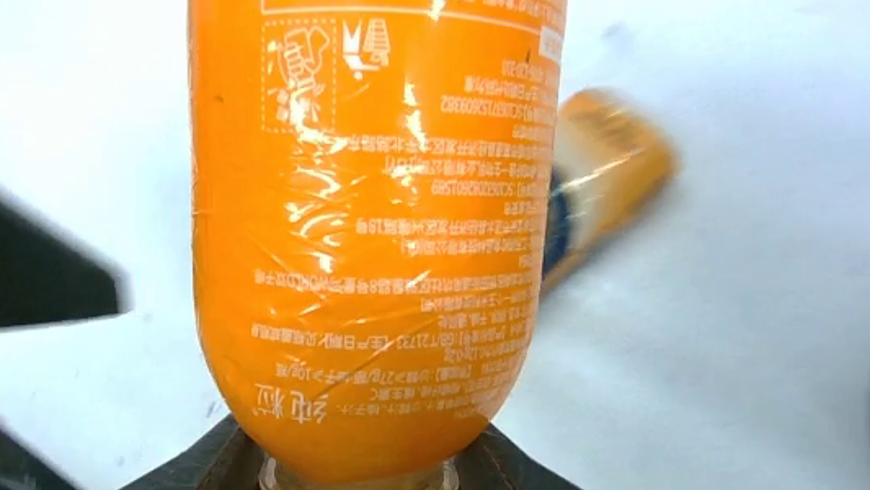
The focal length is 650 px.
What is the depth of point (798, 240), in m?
0.347
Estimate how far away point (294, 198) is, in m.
0.087
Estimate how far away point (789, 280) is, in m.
0.348
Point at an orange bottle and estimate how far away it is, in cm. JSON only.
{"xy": [372, 87], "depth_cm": 8.2}
